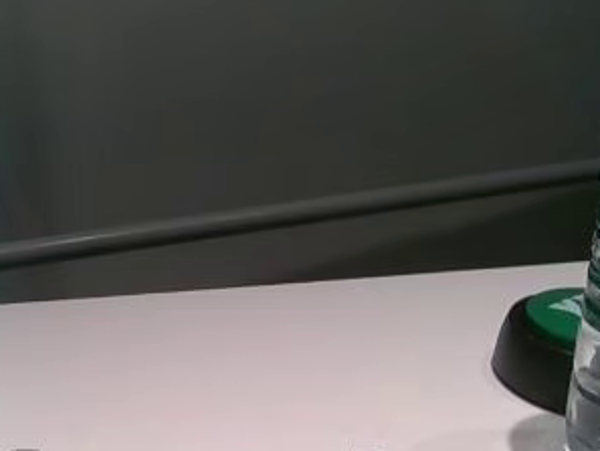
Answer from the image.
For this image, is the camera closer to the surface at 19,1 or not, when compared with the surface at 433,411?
no

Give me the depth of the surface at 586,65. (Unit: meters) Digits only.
1.069

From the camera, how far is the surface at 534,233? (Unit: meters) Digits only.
1.124

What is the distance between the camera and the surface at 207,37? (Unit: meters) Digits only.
0.904

